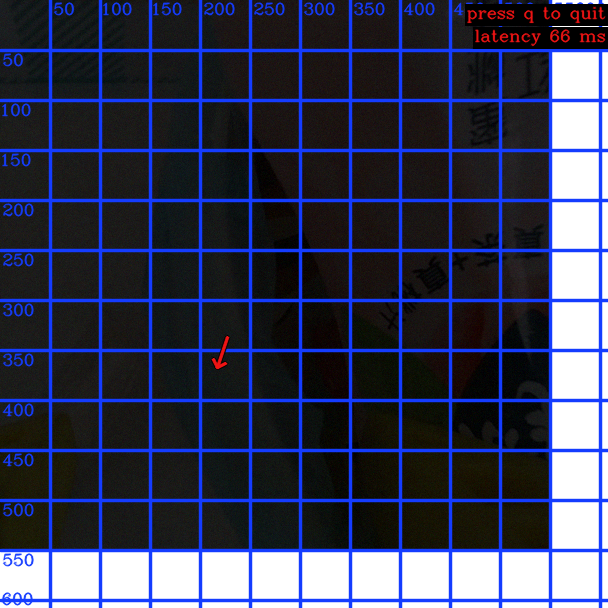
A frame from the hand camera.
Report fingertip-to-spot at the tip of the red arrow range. About 0.017 m from the spot at the tip of the red arrow.
